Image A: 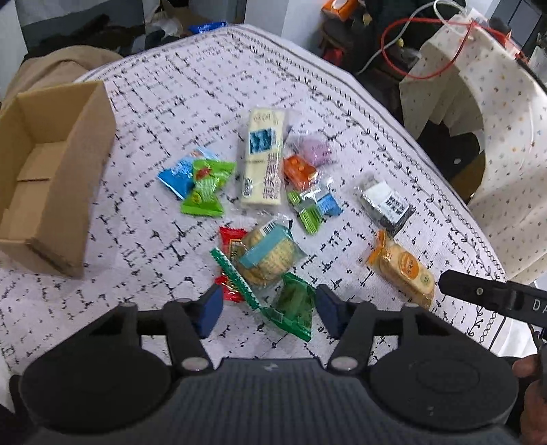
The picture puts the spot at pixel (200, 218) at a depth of 25 centimetres.
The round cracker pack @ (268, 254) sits 22 centimetres from the camera.
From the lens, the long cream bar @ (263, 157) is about 24 centimetres away.
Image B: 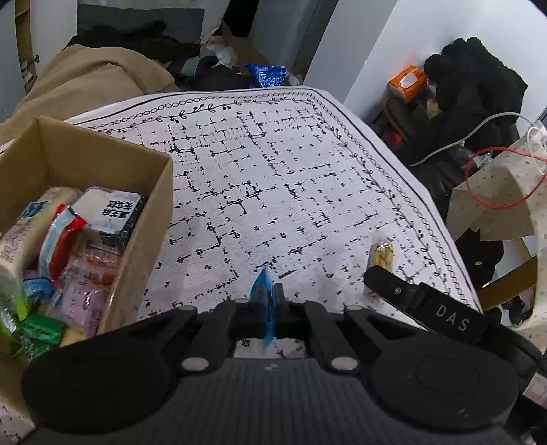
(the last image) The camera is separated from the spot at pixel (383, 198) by 34 centimetres.
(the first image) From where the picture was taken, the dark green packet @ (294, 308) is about 20 centimetres away.
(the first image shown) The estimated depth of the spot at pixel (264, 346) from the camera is 21 centimetres.
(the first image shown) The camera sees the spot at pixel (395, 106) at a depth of 67 centimetres.
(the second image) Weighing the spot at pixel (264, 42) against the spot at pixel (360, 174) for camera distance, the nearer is the spot at pixel (360, 174).
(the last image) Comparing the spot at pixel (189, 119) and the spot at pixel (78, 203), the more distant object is the spot at pixel (189, 119).
